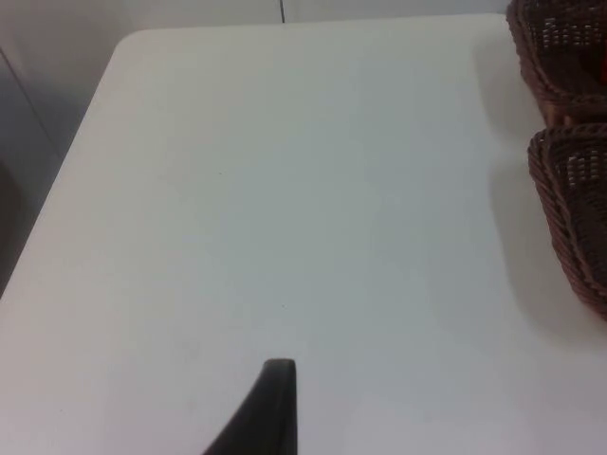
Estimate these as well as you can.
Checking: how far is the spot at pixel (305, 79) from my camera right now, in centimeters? That's 67.0 centimeters.
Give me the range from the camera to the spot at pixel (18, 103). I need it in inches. It's roughly 33.9 inches from the lens.
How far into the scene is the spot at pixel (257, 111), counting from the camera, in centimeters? Maybe 64.0 centimeters.
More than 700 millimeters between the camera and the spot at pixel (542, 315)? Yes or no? No.
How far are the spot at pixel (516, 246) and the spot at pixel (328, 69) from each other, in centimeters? Just about 31.5 centimeters.
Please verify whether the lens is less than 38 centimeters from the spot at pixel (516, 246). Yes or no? No.
